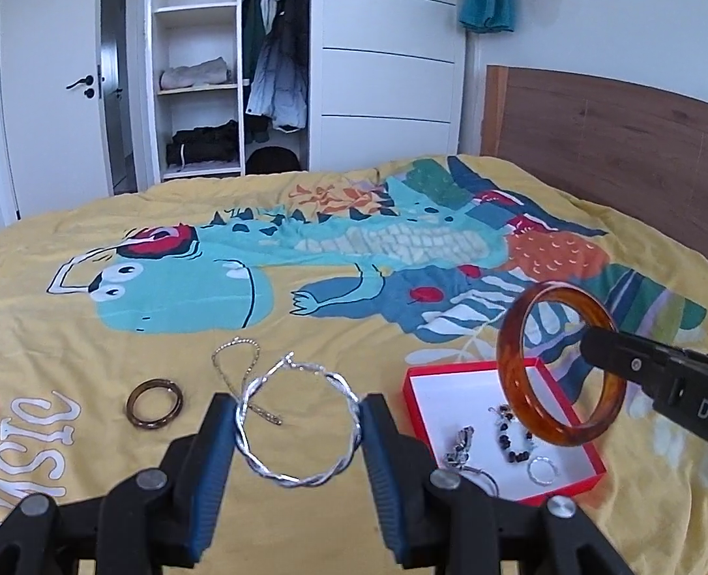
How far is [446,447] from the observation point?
428mm

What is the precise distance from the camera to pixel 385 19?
4.734 ft

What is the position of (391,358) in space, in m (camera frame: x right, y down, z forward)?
(0.053, 0.099, 0.553)

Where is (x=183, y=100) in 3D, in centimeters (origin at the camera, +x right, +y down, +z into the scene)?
(-81.5, -94.0, 170.2)

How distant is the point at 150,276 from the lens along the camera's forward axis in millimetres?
699

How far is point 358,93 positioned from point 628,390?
150.9 cm

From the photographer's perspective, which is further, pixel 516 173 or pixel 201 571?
pixel 516 173

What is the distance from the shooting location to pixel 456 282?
741 millimetres

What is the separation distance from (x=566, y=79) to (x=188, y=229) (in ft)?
4.209

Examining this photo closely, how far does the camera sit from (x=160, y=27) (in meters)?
1.322

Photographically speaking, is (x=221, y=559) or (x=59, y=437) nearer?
(x=221, y=559)

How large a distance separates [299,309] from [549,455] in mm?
435

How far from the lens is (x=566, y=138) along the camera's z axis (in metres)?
1.161

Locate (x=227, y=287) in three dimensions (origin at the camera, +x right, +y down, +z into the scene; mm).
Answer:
(-223, 0, 687)

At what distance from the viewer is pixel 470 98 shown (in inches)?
67.20

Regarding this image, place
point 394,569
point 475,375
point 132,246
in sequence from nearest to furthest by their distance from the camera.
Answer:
point 394,569 → point 475,375 → point 132,246

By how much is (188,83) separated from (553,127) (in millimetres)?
1451

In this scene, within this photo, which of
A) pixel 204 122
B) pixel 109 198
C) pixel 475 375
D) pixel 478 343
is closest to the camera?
pixel 475 375

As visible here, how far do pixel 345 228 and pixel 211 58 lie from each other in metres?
1.461

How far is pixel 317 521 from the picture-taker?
1.100 ft

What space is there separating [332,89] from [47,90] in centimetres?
143.0

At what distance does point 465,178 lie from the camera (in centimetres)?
116.9

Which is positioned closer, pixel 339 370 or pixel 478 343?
pixel 339 370
